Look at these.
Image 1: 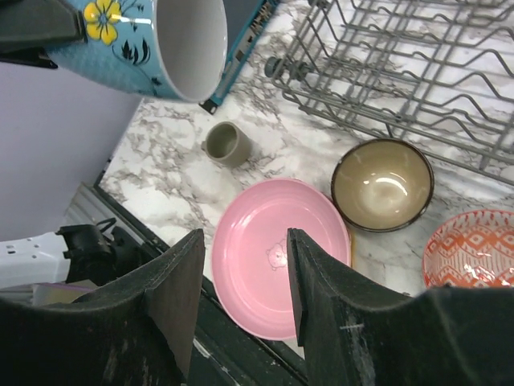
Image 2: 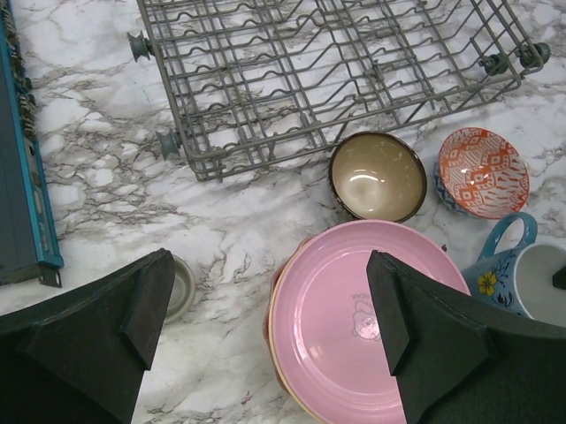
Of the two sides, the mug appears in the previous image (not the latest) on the left.
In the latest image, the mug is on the right.
